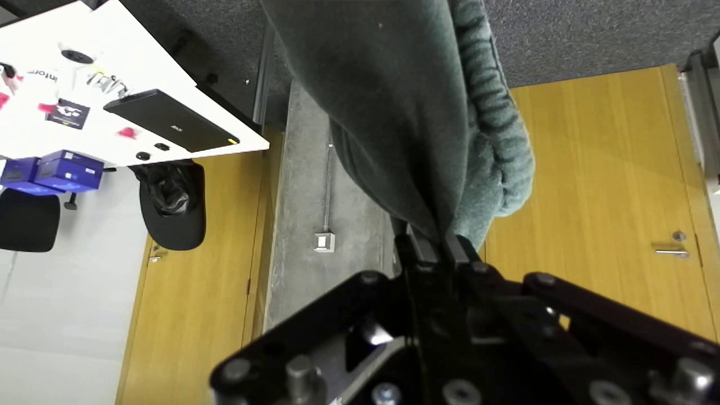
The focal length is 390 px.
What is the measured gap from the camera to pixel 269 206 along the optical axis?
266.2 centimetres

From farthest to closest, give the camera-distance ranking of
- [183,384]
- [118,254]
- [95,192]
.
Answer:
[95,192] → [118,254] → [183,384]

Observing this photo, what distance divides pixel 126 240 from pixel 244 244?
3.887 ft

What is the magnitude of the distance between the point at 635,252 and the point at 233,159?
2.526m

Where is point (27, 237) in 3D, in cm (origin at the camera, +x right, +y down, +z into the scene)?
(-256.8, 28.1, 303.0)

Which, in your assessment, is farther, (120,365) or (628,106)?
(120,365)

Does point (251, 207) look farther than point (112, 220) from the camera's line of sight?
No

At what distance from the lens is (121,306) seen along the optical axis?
2.949m

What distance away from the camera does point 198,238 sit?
216.3cm

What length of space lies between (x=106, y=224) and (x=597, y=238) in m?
3.539

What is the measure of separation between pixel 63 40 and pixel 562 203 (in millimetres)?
2118

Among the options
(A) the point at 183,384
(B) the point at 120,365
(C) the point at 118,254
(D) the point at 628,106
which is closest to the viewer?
(D) the point at 628,106

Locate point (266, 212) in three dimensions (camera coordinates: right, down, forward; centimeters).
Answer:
(-60.2, 7.2, 265.7)

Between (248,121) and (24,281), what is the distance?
3.358 metres

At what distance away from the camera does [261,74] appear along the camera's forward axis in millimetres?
1549

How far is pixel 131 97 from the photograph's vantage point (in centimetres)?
115.3

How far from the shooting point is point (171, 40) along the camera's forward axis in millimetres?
1996

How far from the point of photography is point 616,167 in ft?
6.443

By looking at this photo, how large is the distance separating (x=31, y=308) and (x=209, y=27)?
3.015 m

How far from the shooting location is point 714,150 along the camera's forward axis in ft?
6.036

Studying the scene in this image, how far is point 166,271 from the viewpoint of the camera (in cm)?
280.9

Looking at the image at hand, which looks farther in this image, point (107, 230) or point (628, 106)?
point (107, 230)

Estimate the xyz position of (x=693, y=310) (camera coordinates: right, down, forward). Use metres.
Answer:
(1.498, 0.481, 1.705)
